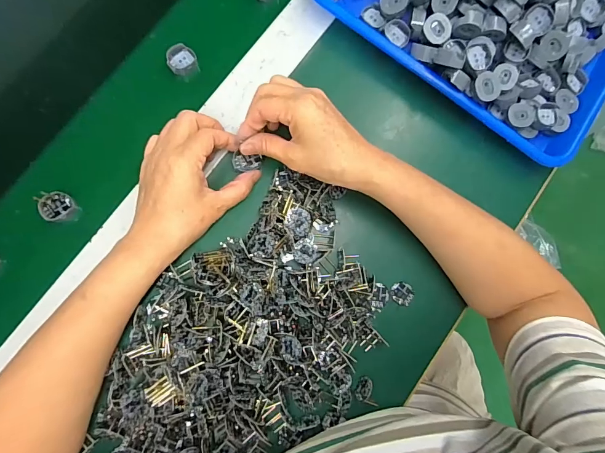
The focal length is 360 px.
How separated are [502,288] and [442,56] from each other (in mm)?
231

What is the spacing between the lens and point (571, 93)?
391 millimetres

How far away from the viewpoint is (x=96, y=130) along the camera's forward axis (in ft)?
1.280

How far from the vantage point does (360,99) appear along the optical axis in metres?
0.422

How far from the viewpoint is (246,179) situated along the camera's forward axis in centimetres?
35.3

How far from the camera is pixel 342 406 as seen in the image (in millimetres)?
345

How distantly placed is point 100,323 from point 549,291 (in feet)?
1.254

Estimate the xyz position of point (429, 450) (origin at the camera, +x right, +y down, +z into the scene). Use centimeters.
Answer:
(10.8, 18.9, 29.5)

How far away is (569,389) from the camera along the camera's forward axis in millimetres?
243

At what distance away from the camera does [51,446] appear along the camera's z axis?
0.953 feet

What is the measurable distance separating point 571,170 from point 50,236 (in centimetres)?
150.1

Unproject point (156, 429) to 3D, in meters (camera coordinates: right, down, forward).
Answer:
(-0.130, 0.182, 0.325)

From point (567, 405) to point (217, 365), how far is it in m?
0.271

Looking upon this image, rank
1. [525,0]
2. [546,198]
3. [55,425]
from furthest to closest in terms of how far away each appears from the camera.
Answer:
[546,198] > [525,0] > [55,425]

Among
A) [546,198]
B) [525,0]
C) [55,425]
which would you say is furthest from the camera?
[546,198]

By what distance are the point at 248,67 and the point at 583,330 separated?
1.293 feet

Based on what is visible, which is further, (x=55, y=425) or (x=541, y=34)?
(x=541, y=34)

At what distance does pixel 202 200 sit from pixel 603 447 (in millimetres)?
332

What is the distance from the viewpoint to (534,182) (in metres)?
0.395

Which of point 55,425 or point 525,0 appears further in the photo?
point 525,0

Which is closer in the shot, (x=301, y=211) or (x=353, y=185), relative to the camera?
(x=353, y=185)

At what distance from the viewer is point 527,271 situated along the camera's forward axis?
31.8 cm

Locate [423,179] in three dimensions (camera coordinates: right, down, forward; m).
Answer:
(0.108, -0.042, 0.316)
